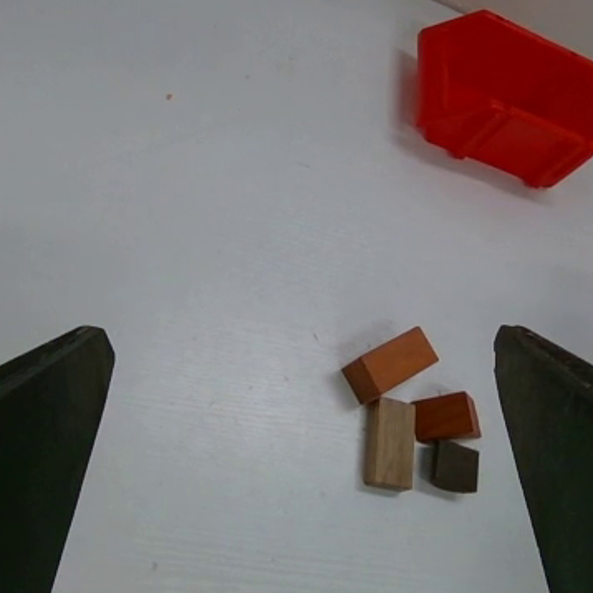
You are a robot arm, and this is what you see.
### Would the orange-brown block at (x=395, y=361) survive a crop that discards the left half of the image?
Yes

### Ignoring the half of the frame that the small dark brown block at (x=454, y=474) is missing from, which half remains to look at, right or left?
Right

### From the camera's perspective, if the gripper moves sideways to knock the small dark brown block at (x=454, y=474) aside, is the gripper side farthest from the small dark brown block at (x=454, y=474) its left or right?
Left

